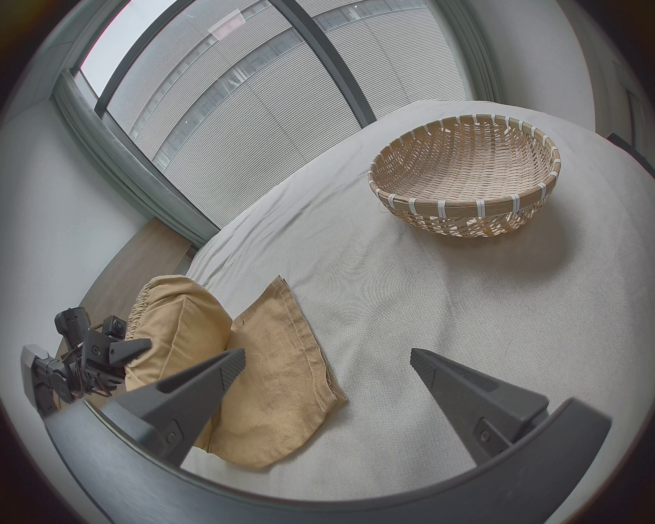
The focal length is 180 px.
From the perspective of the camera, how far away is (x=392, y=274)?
219 mm

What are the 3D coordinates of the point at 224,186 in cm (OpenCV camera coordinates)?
(-75.5, -56.9, 113.7)

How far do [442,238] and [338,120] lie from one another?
121.3 cm

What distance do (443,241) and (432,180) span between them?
154 millimetres

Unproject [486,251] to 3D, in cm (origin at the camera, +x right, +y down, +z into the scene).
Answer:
(18.3, -1.3, 15.9)

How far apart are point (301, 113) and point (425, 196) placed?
113.0 cm

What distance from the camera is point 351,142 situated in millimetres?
774

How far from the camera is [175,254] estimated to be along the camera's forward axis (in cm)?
107.3

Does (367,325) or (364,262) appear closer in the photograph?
(367,325)

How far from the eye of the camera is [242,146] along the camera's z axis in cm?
99.4

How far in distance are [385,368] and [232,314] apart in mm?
372

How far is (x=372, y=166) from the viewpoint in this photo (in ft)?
0.87

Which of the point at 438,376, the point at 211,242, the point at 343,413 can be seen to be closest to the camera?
the point at 438,376

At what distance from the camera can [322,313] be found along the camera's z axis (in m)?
0.25

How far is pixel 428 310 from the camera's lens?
0.539 ft

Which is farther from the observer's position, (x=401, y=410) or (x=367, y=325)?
(x=367, y=325)

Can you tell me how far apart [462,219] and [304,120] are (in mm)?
1239

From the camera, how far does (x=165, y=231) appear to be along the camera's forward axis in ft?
3.50

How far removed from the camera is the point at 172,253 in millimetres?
1059

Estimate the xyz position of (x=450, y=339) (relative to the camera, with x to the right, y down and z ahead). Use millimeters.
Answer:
(114, 71, 135)

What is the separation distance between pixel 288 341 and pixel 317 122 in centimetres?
127.5

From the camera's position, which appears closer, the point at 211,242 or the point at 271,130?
the point at 271,130

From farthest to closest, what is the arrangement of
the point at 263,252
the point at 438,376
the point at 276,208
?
the point at 276,208
the point at 263,252
the point at 438,376
